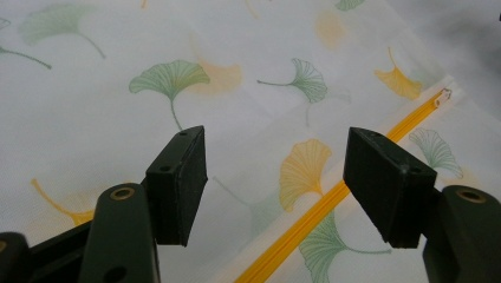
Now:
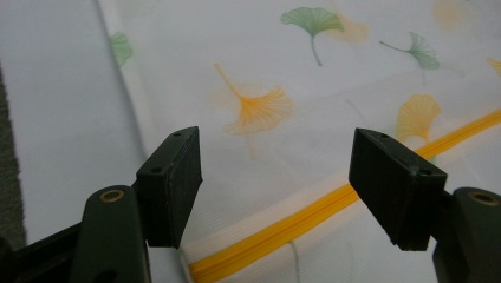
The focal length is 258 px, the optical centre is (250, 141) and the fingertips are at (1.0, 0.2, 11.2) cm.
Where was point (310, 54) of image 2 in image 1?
[169, 122]
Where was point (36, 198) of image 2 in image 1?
out of view
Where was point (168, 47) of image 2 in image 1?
out of view
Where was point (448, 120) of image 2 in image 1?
[341, 160]
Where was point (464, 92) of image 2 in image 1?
[356, 117]
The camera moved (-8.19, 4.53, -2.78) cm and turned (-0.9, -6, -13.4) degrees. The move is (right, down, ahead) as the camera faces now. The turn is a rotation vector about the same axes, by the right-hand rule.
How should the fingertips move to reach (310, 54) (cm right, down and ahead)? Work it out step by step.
Same point in image 1: (169, 122)
Lens distortion: small
Without the rotation = (169, 122) rotated by (0.9, 6, 13.4) degrees = (204, 104)
Shift in x = 204 - 310 = -106 px
Pixels from centre = 204 - 250 = -46 px
Depth = (focal length · move right - pixels from centre · move ahead) / shift = (258 · (-8.19) - (-46) · (-2.78)) / (-106) = (-2113.02 - 127.88) / (-106) = -2240.9 / (-106) = 21.1 cm
Right of the camera = (x - centre x) · depth / focal length = (310 - 250) · 21.1 / 258 = 4.9 cm
Down from the camera = (y - centre y) · depth / focal length = (54 - 141) · 21.1 / 258 = -7.1 cm
Offset = (right, down, depth) - fingertips = (4.9, -7.1, 21.1) - (1.0, 0.2, 11.2) = (3.9, -7.3, 9.9) cm
Between the fingers? no
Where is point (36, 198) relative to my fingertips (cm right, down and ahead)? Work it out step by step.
Same point in image 1: out of view, so can't triangulate
Depth ≈ 13.9 cm
Right of the camera ≈ -11.7 cm
Down from the camera ≈ 3.1 cm
Offset = (right, down, depth) - fingertips = (-11.7, 3.1, 13.9) - (1.0, 0.2, 11.2) = (-12.7, 2.9, 2.7) cm
Between the fingers? no
